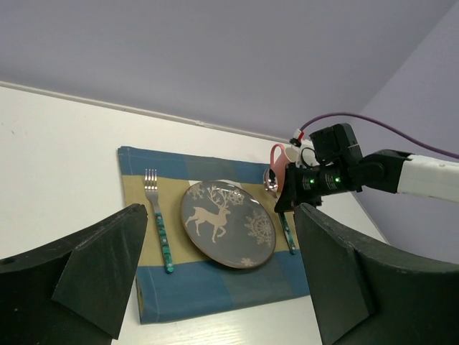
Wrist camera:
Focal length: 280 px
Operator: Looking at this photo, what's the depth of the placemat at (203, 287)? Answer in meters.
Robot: 0.458
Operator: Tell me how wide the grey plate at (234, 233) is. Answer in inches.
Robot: 8.2
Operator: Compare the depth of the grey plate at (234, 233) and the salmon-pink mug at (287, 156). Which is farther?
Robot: salmon-pink mug
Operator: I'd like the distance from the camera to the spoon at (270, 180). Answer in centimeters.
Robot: 67.4
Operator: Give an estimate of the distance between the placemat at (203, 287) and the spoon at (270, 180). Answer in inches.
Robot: 12.2
